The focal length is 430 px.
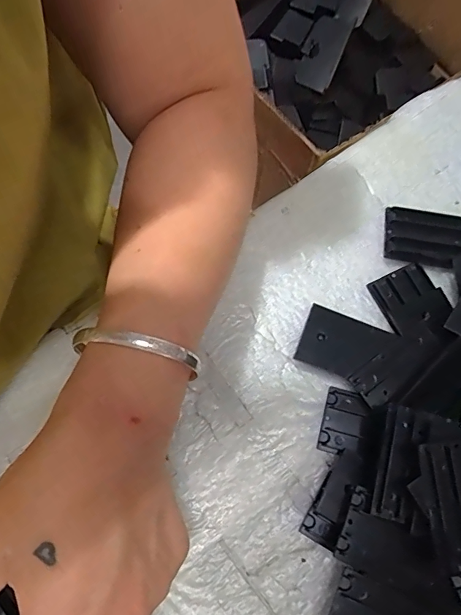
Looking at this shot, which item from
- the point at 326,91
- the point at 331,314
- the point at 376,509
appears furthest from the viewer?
the point at 326,91

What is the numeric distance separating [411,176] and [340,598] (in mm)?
250

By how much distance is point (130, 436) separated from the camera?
15.5cm

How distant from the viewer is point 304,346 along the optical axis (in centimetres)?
25.1

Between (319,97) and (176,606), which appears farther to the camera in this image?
(319,97)

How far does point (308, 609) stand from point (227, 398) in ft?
0.375

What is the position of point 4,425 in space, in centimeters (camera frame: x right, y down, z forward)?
(-12.3, 6.5, 22.7)

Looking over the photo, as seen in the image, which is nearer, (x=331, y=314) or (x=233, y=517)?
(x=233, y=517)

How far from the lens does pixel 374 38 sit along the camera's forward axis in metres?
0.959

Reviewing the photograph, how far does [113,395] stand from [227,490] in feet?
0.336

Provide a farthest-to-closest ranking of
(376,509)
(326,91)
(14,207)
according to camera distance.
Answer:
(326,91), (376,509), (14,207)

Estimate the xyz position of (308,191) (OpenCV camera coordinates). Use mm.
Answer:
(50, -73, 290)

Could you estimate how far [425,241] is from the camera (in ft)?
0.902

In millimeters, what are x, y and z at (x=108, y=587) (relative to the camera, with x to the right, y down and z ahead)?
(-44, 101, 146)

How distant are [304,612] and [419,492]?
0.279ft

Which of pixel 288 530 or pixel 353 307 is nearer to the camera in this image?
pixel 288 530

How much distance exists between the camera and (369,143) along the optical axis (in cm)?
30.2

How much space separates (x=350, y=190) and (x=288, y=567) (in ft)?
0.745

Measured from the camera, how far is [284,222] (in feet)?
0.919

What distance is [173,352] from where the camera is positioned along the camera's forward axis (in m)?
0.172

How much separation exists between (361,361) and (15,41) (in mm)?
207

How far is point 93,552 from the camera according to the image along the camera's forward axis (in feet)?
0.471

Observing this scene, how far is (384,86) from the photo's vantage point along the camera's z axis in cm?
95.2
